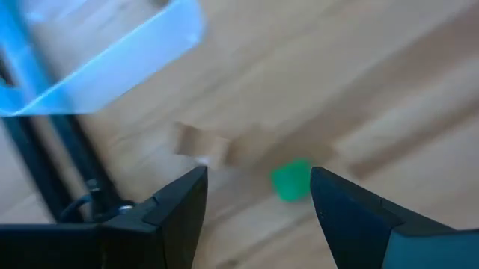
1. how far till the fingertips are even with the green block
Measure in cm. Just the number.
10.3
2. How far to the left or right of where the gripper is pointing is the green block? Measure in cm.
3.6 to the right
